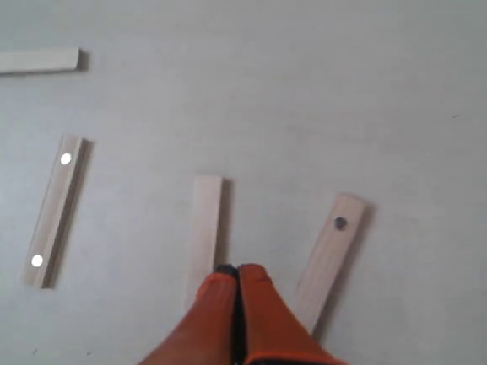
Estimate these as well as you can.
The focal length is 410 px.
Question: What's the fingertip-to-target distance if the target is the plain stick at (202,232), in centimeters? No need to be exact. Tell me briefly.
Answer: 16 centimeters.

Question: What's the fingertip-to-target distance if the target is the crosswise stick at (24,61), in centimeters? No need to be exact. Tell me briefly.
Answer: 30 centimeters.

